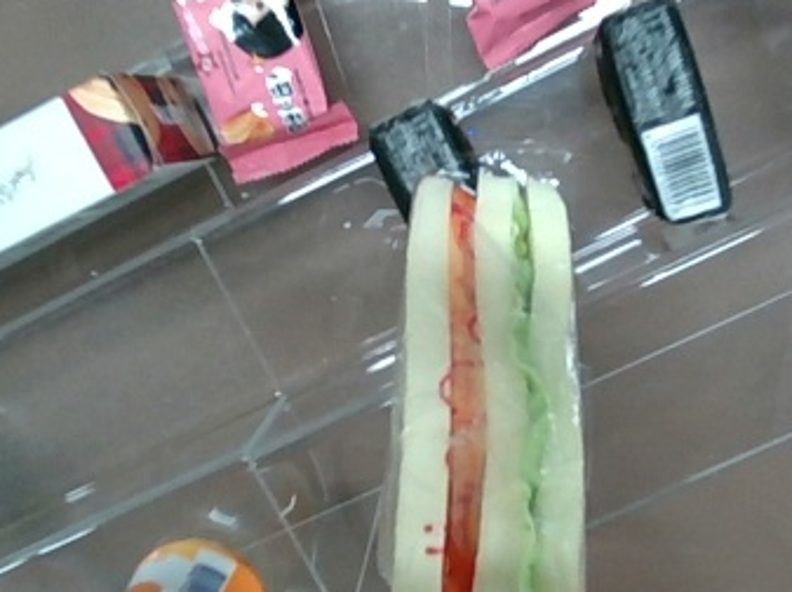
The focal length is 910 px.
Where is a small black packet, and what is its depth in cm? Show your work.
Location: (649, 71)
Opposite edges: (628, 8), (693, 220)
Apparent span = sqrt((693 - 628)**2 + (220 - 8)**2) = 222 px
True span ~ 7.1 cm
Distance = focal length * true span / apparent span = 910 * 7.1 / 222 = 29.1 cm
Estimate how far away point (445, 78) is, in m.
0.432
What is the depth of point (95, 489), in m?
0.484
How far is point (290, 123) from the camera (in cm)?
37.8
